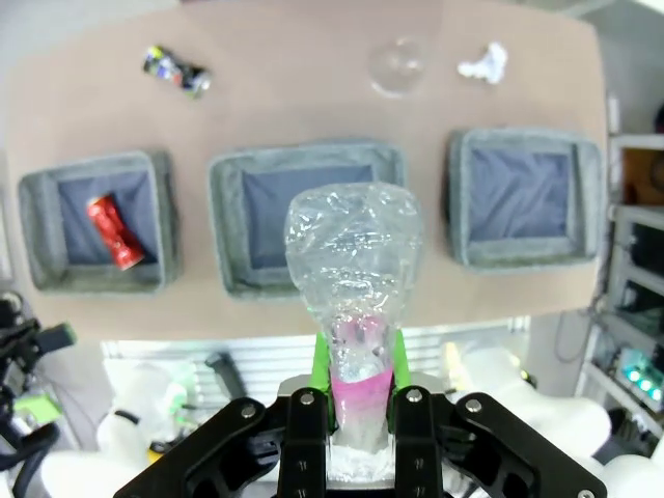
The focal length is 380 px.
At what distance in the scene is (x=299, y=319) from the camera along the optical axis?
2.176 ft

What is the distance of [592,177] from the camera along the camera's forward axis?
554 mm

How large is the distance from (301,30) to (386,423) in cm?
58.9

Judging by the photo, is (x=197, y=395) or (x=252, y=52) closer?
(x=252, y=52)

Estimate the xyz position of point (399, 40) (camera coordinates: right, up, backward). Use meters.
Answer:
(0.112, 0.353, -0.543)

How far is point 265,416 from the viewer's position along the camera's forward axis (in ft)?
0.343

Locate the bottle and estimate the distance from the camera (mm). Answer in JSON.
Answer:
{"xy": [352, 260], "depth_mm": 121}

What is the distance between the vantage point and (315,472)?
0.082m

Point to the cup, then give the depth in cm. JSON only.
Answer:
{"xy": [398, 64], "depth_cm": 55.3}

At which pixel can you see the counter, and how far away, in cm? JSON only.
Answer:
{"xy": [311, 103], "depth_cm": 56.5}

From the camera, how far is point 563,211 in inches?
24.46

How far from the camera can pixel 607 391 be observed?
1656 millimetres

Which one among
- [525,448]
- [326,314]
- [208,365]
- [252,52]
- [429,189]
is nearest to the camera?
[525,448]

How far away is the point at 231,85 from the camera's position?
550 mm

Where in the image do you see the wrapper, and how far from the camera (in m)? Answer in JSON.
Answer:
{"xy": [483, 62], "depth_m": 0.537}

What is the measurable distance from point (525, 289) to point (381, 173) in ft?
1.194

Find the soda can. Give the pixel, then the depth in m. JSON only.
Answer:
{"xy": [177, 71], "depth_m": 0.498}

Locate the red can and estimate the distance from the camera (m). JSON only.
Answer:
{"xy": [111, 230], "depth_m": 0.551}

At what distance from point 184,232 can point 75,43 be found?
42.8 centimetres

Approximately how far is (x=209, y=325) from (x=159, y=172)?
0.285 meters

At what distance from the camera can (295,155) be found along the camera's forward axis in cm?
57.7

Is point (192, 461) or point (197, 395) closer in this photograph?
point (192, 461)

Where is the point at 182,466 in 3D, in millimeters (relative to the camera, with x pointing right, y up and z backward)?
(-38, -53, -83)
